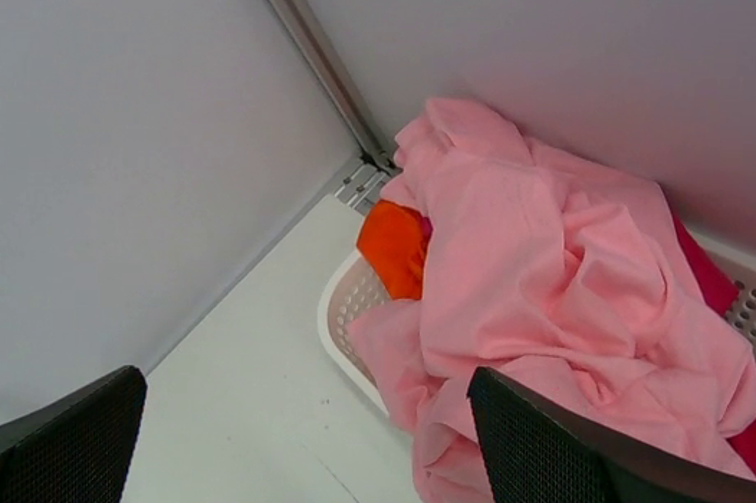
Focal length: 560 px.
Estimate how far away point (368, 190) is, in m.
0.715
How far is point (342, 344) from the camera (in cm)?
49.7
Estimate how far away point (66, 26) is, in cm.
50.7
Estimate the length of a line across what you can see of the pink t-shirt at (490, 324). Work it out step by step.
Physical size ≈ 23.7 cm
Edge pixels: (367, 364), (705, 255)
Size in pixels = √((705 − 367)² + (364 − 255)²) = 355 px
